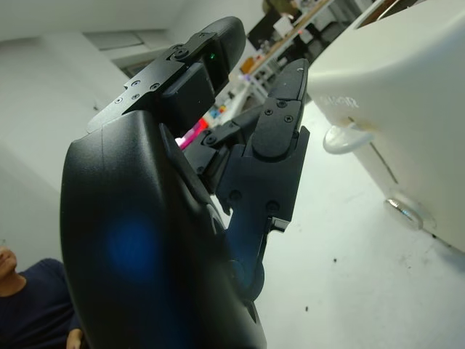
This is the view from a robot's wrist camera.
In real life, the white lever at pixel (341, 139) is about 0.03 m long.
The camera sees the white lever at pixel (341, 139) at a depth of 0.14 m.
